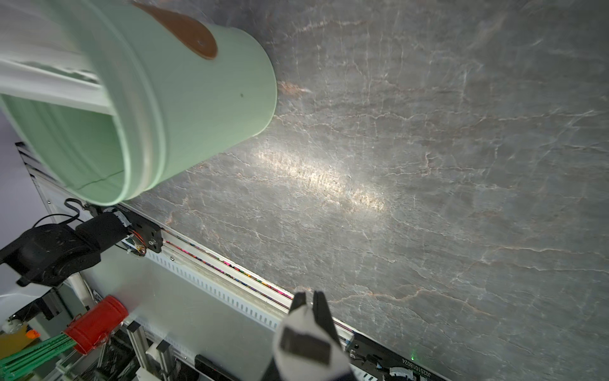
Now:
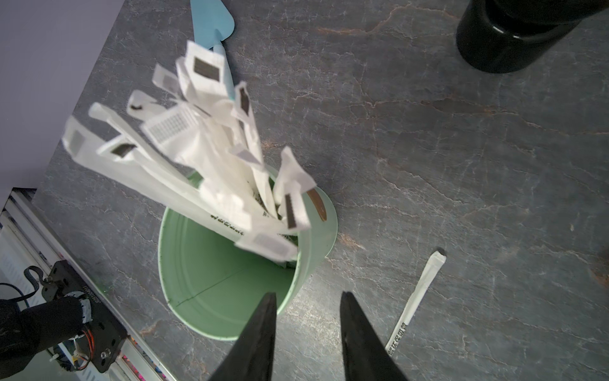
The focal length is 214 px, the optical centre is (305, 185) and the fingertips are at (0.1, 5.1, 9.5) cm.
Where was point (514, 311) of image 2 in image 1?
[489, 109]
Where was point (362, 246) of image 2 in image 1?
[306, 89]
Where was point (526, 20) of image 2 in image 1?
out of view
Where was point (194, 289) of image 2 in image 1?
[104, 172]
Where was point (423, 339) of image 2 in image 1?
[384, 168]
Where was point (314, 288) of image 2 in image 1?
[273, 151]
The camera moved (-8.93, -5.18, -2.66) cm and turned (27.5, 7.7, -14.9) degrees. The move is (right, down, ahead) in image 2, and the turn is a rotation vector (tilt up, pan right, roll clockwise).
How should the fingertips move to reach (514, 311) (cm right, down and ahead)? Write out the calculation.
In image 1: (489, 109)
Lens distortion: small
Corrected for the turn = (489, 109) rotated by (-27.5, -7.7, 14.9) degrees = (443, 257)
Disparity in x = 443 − 514 = -71 px
Pixels from centre = 443 − 305 = 138 px
Depth = (focal length × move right − pixels from centre × move ahead) / disparity = (214 × (-8.93) − 138 × (-2.66)) / (-71) = (-1911.02 − (-367.08)) / (-71) = -1543.94 / (-71) = 21.7 cm
Right of the camera ≈ 21.2 cm
Down from the camera ≈ 12.0 cm
From the fingertips = (right, down, depth) − fingertips = (21.2, 12.0, 21.7) − (0.1, 5.1, 9.5) = (21.1, 6.9, 12.2) cm
Would the fingertips close on that exact spot? no
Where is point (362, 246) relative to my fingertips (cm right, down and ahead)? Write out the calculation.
In image 1: (306, 89)
Lens distortion: small
Corrected for the turn = (306, 89) rotated by (-27.5, -7.7, 14.9) degrees = (288, 196)
Disparity in x = 288 − 362 = -74 px
Pixels from centre = 288 − 305 = -17 px
Depth = (focal length × move right − pixels from centre × move ahead) / disparity = (214 × (-8.93) − (-17) × (-2.66)) / (-74) = (-1911.02 − 45.22) / (-74) = -1956.24 / (-74) = 26.4 cm
Right of the camera ≈ 7.0 cm
Down from the camera ≈ 7.0 cm
From the fingertips = (right, down, depth) − fingertips = (7.0, 7.0, 26.4) − (0.1, 5.1, 9.5) = (6.9, 1.9, 16.9) cm
Would the fingertips close on that exact spot? no
